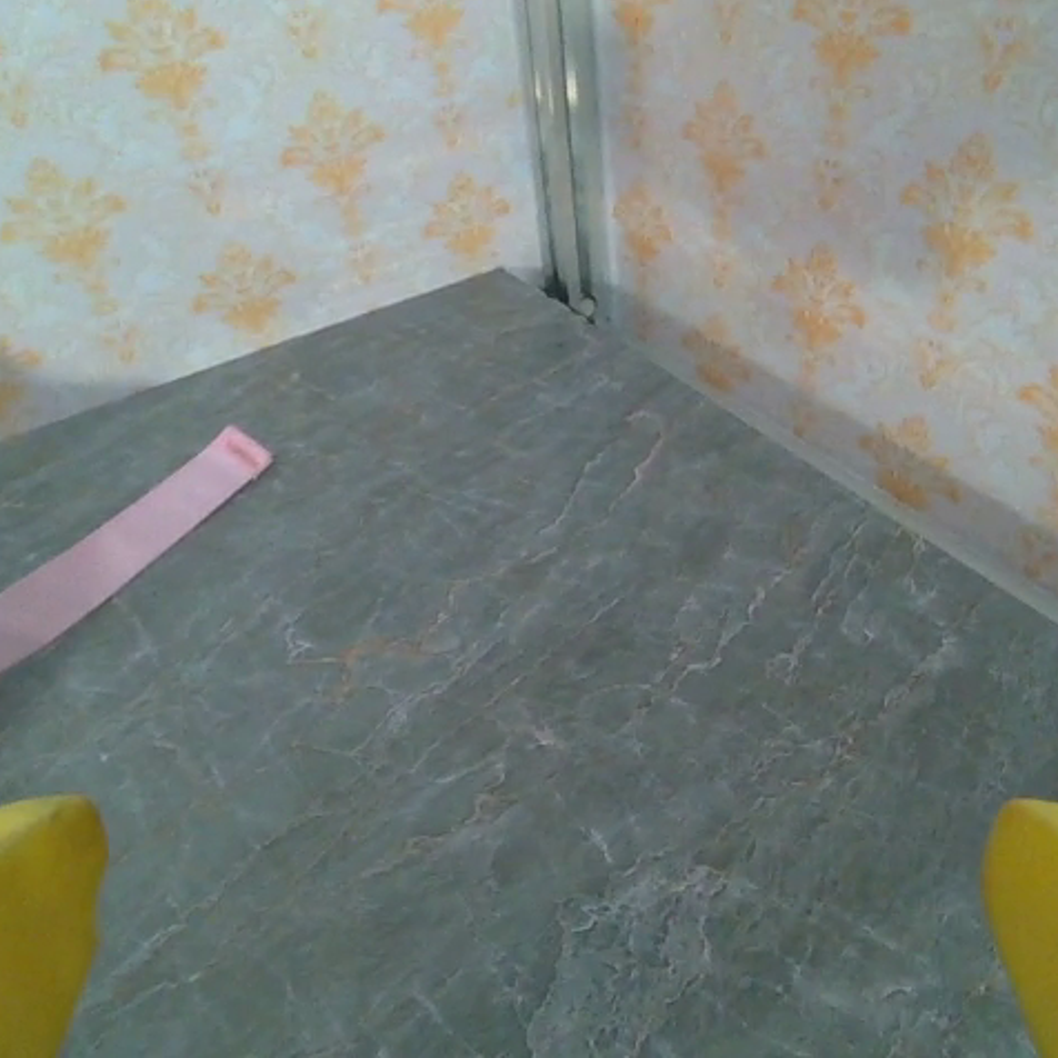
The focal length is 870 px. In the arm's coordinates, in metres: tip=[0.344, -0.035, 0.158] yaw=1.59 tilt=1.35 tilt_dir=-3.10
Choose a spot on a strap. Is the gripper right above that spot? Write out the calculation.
Strap: pixel (47, 605)
Going straight down, the gripper lands: below the picture
Error right in the picture ≈ -0.211 m
Error up in the picture ≈ 0.191 m
Picture right, in the arm's axes = (cos(yaw), sin(yaw)) = (cos(1.59), sin(1.59)) = (-0.019, 1.000)
Picture up, in the arm's axes = (-sin(yaw), cos(yaw)) = (-1.000, -0.019)
Move = error right × picture right + error up × picture up = -0.211 × (-0.019, 1.000) + 0.191 × (-1.000, -0.019) = (-0.187, -0.215) m
Target = tip + move = (0.344, -0.035) + (-0.187, -0.215) = (0.157, -0.250) m
Distance to move = √((-0.187)² + (-0.215)²) = 0.285 m
Lined up (within 0.02 m)? 0.285 ≥ 0.02, so no
